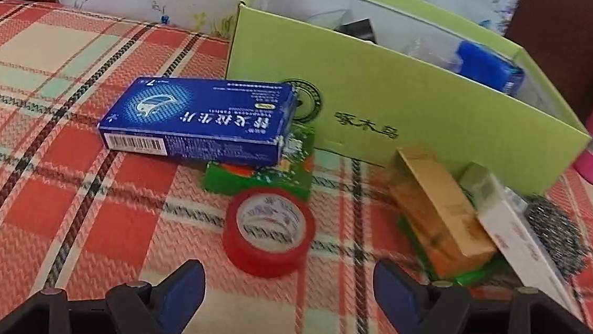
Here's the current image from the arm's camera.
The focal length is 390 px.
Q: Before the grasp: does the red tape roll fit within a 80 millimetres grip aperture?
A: Yes
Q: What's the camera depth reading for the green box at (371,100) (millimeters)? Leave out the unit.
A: 242
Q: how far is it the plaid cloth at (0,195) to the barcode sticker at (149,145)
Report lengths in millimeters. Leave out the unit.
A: 94
